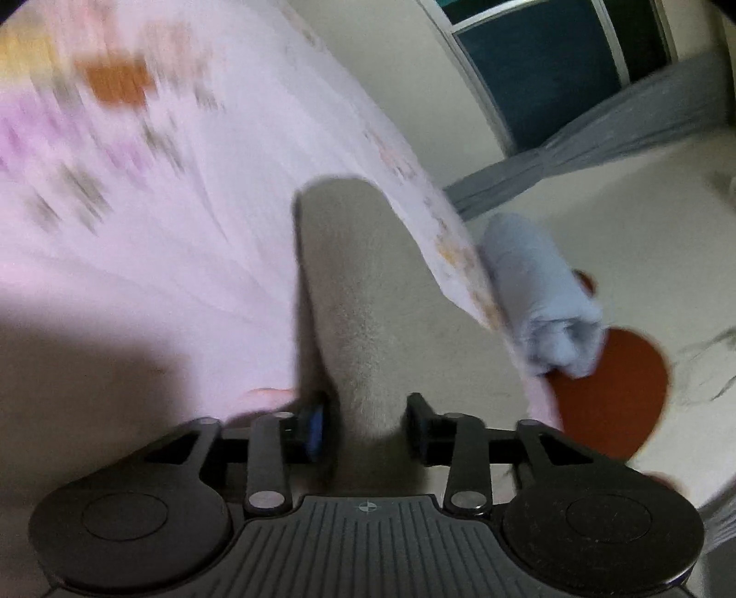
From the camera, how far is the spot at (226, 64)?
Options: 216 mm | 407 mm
216 mm
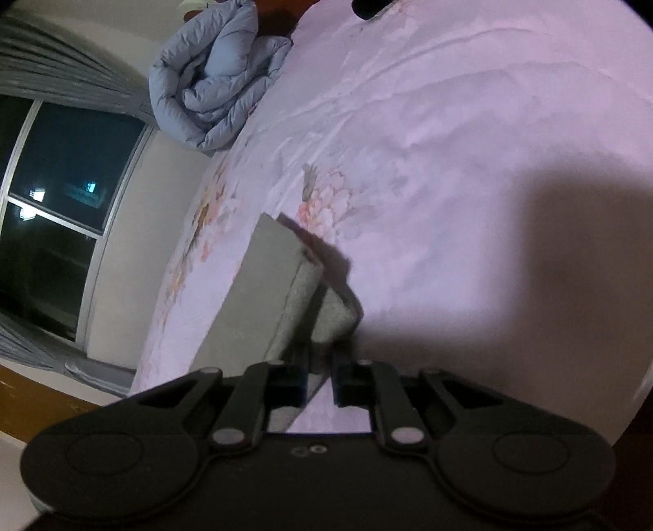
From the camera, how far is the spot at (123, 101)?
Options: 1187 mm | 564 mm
1187 mm
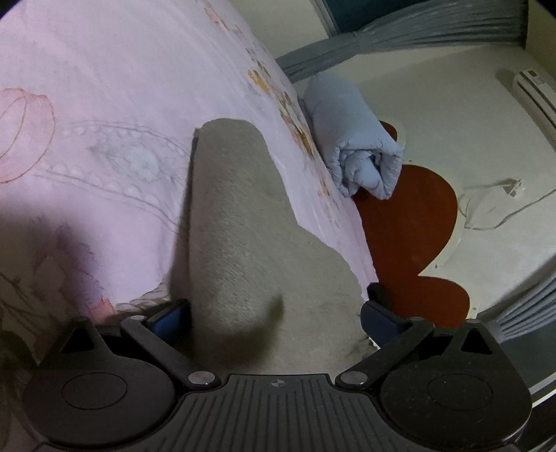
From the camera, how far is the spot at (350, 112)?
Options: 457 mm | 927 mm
927 mm
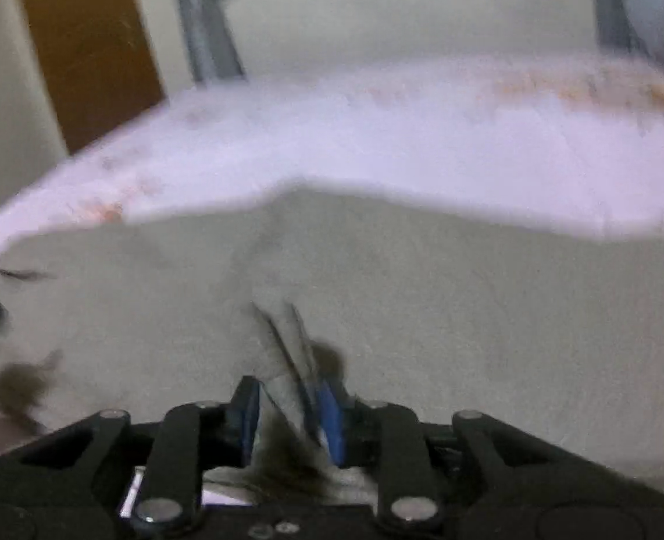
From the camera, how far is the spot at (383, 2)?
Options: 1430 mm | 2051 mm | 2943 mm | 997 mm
1430 mm
